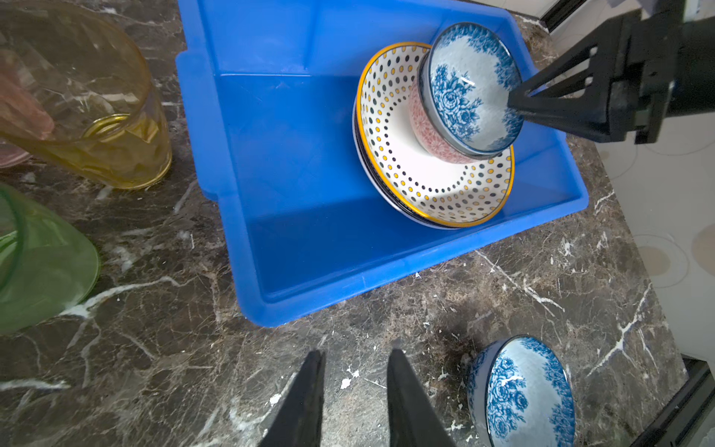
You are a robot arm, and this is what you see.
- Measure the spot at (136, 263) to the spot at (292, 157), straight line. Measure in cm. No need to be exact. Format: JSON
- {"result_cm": 16}
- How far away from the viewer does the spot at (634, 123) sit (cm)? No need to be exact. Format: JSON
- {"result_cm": 19}
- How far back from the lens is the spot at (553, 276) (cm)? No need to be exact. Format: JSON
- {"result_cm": 37}
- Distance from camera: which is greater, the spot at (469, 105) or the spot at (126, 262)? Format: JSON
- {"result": "spot at (469, 105)"}
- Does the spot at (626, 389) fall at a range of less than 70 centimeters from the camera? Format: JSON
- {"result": true}
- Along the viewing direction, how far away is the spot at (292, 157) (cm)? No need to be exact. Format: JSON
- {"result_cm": 26}
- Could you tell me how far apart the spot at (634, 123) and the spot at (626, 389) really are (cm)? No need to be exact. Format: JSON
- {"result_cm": 41}
